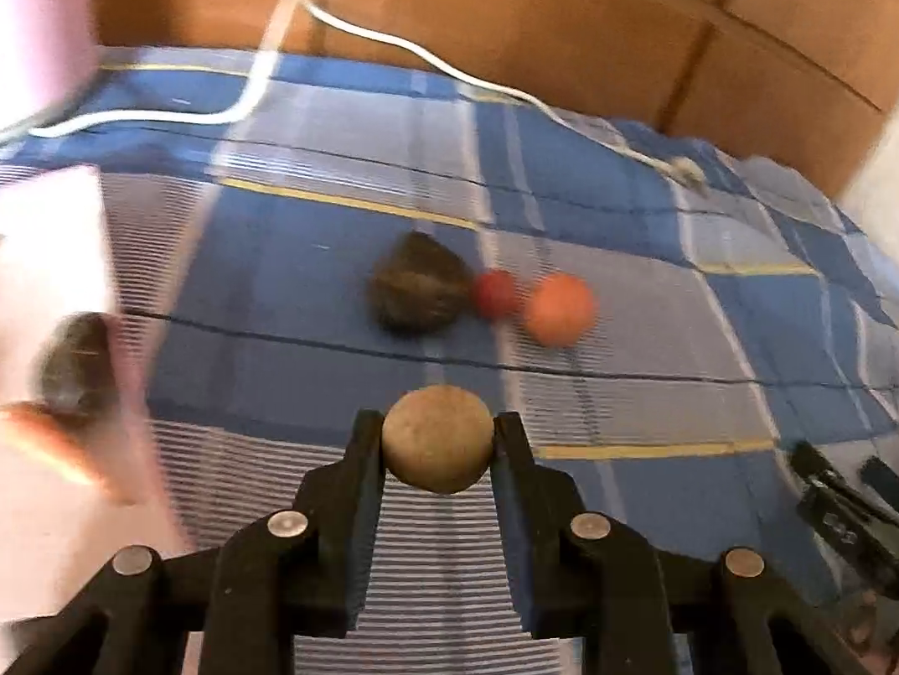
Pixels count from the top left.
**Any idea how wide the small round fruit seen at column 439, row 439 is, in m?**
0.023

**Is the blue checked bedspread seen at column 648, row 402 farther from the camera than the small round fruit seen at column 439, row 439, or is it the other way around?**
blue checked bedspread

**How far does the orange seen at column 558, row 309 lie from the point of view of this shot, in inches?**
9.7

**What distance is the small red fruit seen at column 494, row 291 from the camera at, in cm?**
25.8

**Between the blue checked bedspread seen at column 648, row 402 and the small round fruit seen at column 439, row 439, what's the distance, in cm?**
19.4

